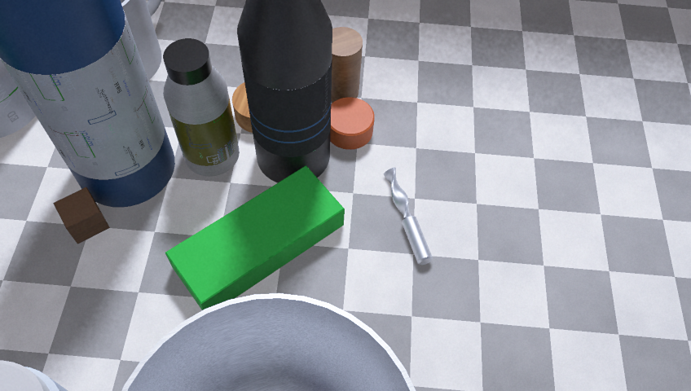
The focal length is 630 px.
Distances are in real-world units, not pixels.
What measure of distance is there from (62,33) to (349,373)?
25.9 cm

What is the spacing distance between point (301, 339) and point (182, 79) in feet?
0.611

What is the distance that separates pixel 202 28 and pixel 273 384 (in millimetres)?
338

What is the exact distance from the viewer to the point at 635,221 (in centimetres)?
49.1

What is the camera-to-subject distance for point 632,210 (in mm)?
496

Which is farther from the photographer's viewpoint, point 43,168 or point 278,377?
point 43,168

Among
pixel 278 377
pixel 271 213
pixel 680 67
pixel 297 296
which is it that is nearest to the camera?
pixel 297 296

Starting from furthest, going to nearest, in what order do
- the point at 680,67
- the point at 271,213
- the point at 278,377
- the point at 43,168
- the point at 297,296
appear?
1. the point at 680,67
2. the point at 43,168
3. the point at 271,213
4. the point at 278,377
5. the point at 297,296

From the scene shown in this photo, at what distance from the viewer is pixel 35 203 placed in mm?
482

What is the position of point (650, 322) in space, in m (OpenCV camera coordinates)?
(0.218, 0.091, 0.449)

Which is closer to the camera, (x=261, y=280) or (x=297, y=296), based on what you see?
(x=297, y=296)

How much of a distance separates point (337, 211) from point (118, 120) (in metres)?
0.162

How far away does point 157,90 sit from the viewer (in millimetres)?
543

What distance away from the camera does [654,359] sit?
0.435 m

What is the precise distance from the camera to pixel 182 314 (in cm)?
44.0

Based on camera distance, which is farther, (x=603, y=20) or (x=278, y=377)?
(x=603, y=20)

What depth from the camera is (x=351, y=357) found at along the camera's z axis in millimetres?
393

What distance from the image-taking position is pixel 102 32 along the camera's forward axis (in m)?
0.352

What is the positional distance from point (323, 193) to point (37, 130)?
0.248m

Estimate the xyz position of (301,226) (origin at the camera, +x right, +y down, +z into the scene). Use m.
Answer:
(-0.031, 0.022, 0.449)

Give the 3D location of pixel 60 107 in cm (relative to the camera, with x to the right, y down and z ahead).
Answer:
(-17.2, -5.3, 37.9)

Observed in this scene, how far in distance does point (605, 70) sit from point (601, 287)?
8.59 inches

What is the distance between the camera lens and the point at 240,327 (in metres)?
0.394
